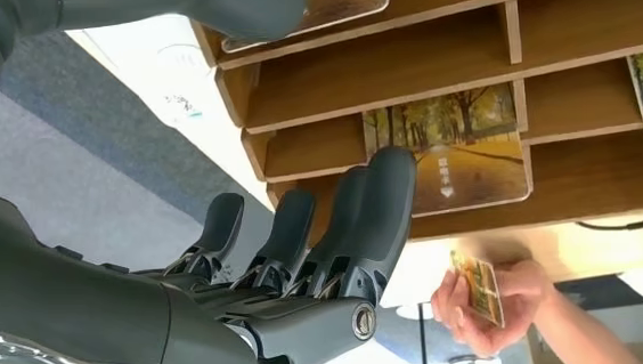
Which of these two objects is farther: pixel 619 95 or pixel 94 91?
pixel 94 91

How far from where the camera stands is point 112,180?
1796 millimetres

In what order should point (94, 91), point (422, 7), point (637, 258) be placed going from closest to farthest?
1. point (422, 7)
2. point (637, 258)
3. point (94, 91)

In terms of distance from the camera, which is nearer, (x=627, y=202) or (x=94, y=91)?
(x=627, y=202)

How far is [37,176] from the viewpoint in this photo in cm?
178.6

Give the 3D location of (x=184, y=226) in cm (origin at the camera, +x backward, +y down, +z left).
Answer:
(-207.2, 19.0, 58.6)

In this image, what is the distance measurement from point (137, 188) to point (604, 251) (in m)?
1.663

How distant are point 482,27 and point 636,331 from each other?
9.901 feet

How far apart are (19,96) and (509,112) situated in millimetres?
1614

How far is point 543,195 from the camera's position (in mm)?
187

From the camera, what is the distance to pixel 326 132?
202mm

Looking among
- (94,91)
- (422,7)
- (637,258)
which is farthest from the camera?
(94,91)

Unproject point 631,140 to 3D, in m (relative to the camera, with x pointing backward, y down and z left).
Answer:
(-0.187, -0.015, -0.117)

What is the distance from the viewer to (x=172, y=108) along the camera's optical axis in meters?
0.293

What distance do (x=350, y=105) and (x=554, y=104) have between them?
0.072 metres

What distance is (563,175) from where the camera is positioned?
18.9 cm

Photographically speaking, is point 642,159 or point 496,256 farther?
point 496,256

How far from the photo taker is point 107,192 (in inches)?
73.40

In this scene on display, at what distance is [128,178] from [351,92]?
1.761m

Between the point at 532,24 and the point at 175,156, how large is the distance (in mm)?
1606

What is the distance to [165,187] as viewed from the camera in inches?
72.03

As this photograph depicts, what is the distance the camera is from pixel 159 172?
1.755m

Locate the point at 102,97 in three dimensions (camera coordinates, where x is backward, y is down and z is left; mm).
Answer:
(-1439, -248, 648)
